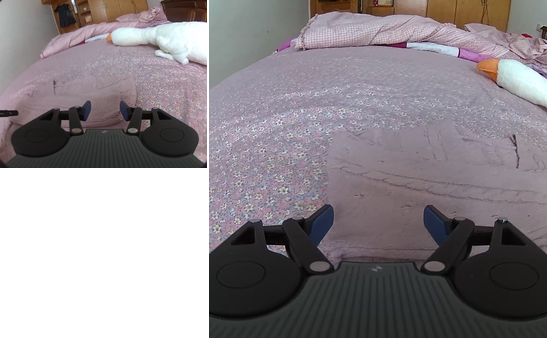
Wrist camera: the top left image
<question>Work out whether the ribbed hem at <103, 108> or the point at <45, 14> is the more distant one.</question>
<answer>Between the point at <45, 14> and the ribbed hem at <103, 108>, the one that lies farther from the camera is the point at <45, 14>.</answer>
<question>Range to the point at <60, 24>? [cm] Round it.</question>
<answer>Measured from the camera, the point at <60, 24> is 260 cm away.</answer>
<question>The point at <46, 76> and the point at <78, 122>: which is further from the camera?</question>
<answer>Of the pair the point at <46, 76> and the point at <78, 122>, the one farther out is the point at <46, 76>.</answer>
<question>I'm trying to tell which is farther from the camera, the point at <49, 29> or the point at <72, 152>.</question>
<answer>Of the two, the point at <49, 29> and the point at <72, 152>, the farther is the point at <49, 29>.</answer>
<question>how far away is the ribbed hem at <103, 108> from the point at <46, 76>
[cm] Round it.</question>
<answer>The distance of the point at <46, 76> from the ribbed hem at <103, 108> is about 43 cm.</answer>
